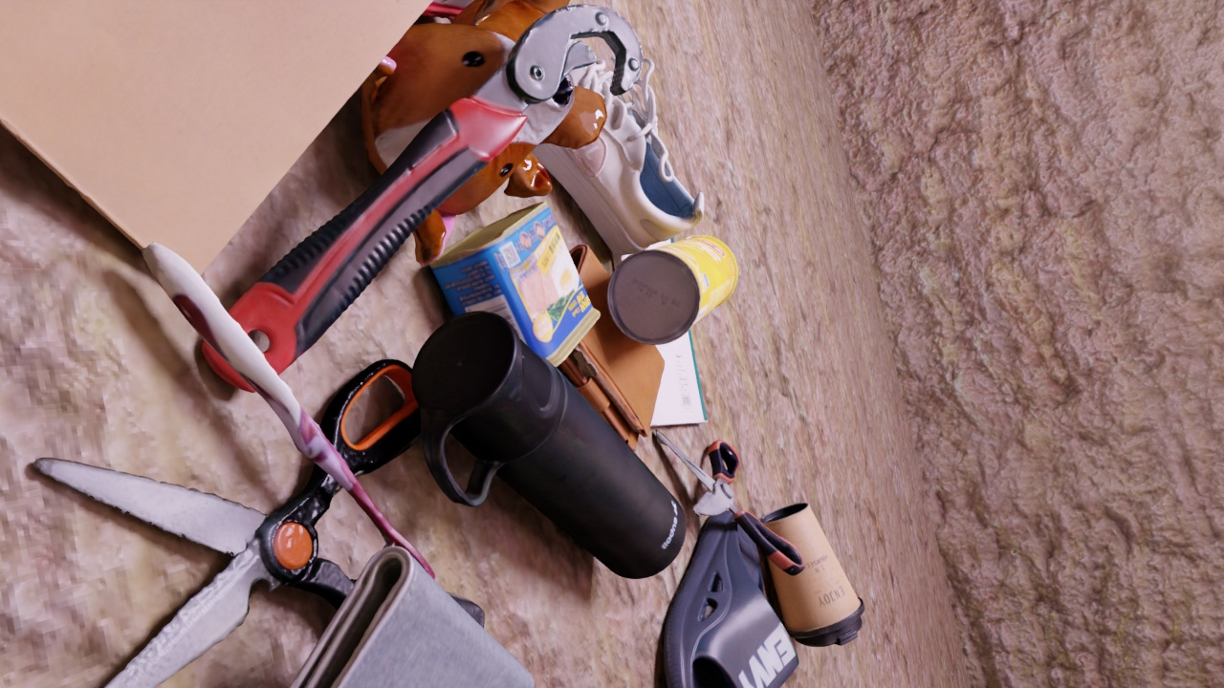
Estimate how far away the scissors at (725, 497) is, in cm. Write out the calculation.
Edge pixels: (652, 434), (801, 571)
Physical size parallel to the image plane ≈ 18.7 cm
Apparent size = √((801 - 652)² + (571 - 434)²) = 202 px
Focal length ≈ 880 px
Depth = focal length · physical size / apparent size = 880 · 18.7 / 202 = 81.5 cm
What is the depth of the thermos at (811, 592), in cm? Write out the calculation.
Edge pixels: (771, 512), (844, 644)
Physical size parallel to the image plane ≈ 16.5 cm
Apparent size = √((844 - 771)² + (644 - 512)²) = 151 px
Depth = focal length · physical size / apparent size = 880 · 16.5 / 151 = 96.2 cm
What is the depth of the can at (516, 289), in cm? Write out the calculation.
Edge pixels: (491, 223), (558, 366)
Physical size parallel to the image plane ≈ 9.7 cm
Apparent size = √((558 - 491)² + (366 - 223)²) = 158 px
Depth = focal length · physical size / apparent size = 880 · 9.7 / 158 = 54.0 cm
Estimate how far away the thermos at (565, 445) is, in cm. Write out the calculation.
Edge pixels: (434, 331), (657, 574)
Physical size parallel to the image plane ≈ 19.4 cm
Apparent size = √((657 - 434)² + (574 - 331)²) = 330 px
Depth = focal length · physical size / apparent size = 880 · 19.4 / 330 = 51.7 cm
